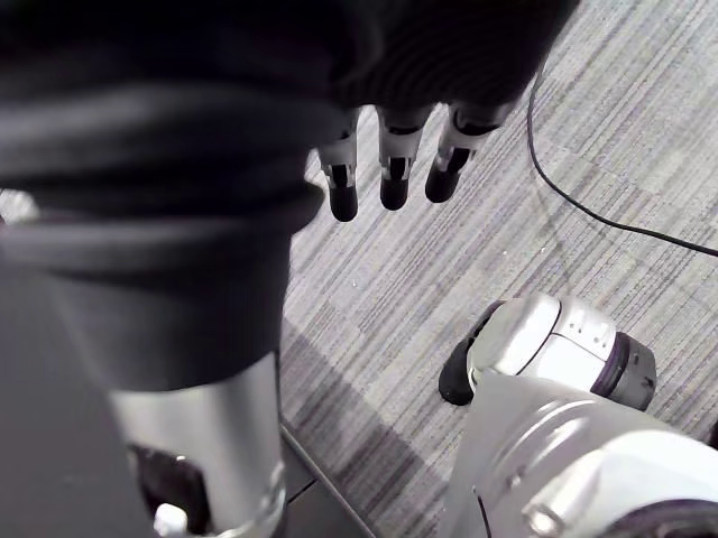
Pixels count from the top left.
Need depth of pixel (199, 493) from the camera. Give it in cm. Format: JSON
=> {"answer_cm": 7.0}
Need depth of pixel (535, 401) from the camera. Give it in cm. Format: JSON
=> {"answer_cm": 17.7}
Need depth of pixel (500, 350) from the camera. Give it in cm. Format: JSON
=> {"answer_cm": 30.5}
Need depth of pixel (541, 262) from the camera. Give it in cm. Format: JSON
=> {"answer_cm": 59.2}
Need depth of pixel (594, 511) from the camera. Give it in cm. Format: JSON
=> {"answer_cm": 10.8}
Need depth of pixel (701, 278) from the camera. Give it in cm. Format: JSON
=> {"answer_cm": 51.4}
